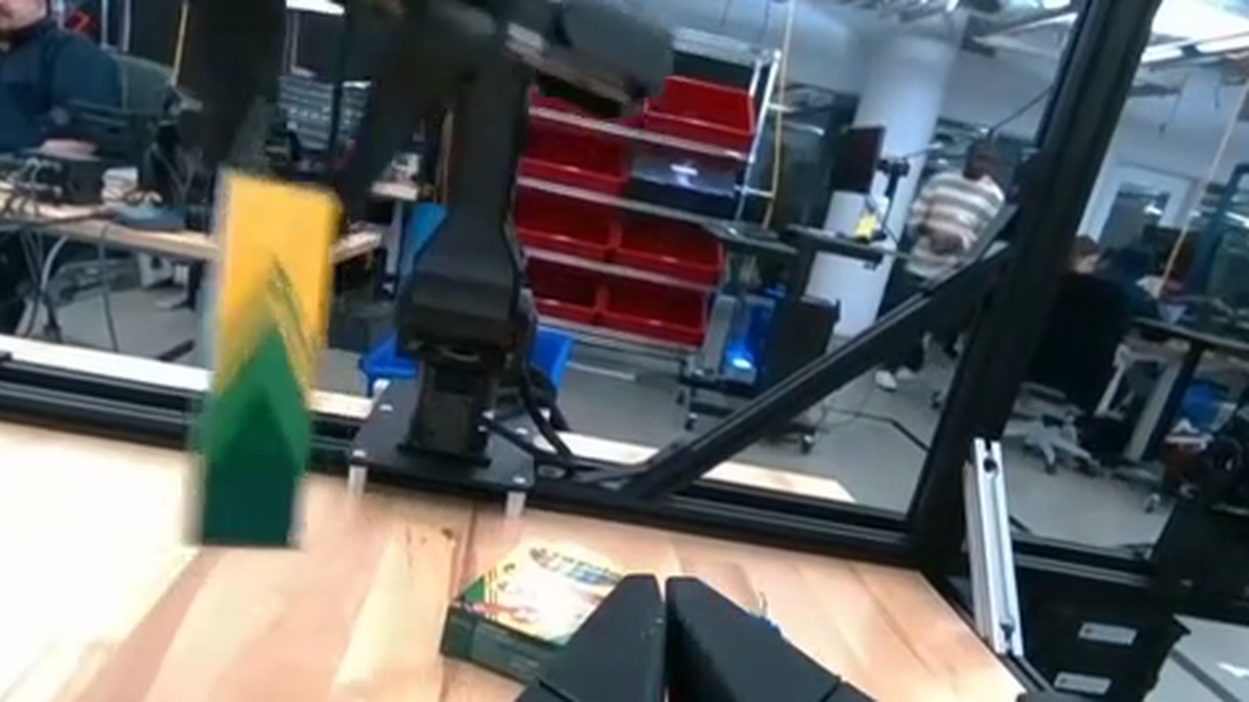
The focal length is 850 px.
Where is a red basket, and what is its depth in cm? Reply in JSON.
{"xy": [666, 245], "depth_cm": 369.2}
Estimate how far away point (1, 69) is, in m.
2.003
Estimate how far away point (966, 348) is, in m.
0.582
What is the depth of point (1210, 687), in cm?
235.7
